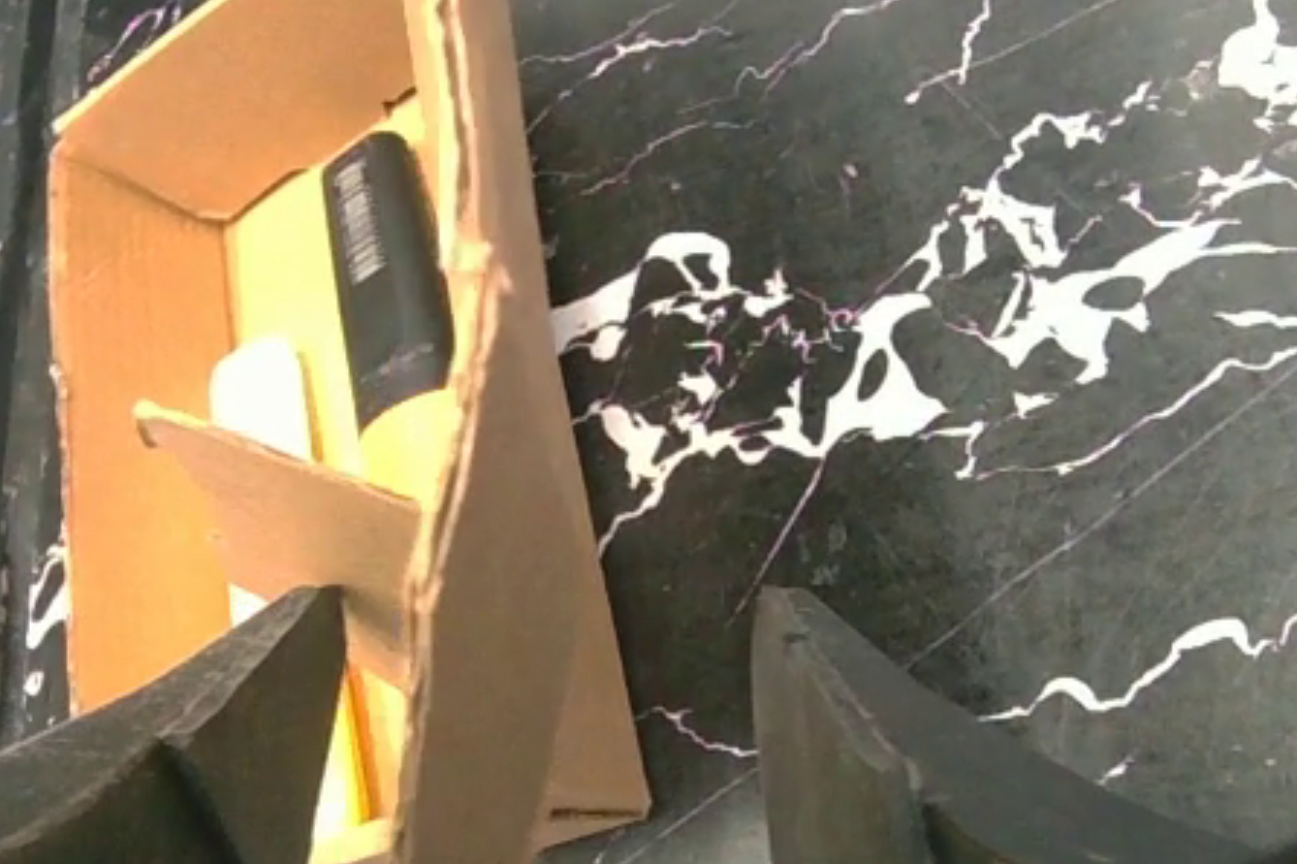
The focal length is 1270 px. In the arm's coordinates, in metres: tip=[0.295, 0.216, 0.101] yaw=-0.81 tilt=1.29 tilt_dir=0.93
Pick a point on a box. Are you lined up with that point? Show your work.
Box: pixel (359, 39)
Spot straight below the gripper: (803, 722)
Offset right in the image ≈ -0.080 m
Offset up in the image ≈ 0.154 m
Image right, in the arm's axes = (cos(yaw), sin(yaw)) = (cos(-0.81), sin(-0.81)) = (0.689, -0.724)
Image up, in the arm's axes = (-sin(yaw), cos(yaw)) = (0.724, 0.689)
Move = offset right × image right + offset up × image up = -0.080 × (0.689, -0.724) + 0.154 × (0.724, 0.689) = (0.056, 0.164) m
New position = tip + move = (0.295, 0.216) + (0.056, 0.164) = (0.351, 0.380) m
Length of the move = √(0.056² + 0.164²) = 0.173 m
Lined up (within 0.02 m)? 0.173 ≥ 0.02, so no
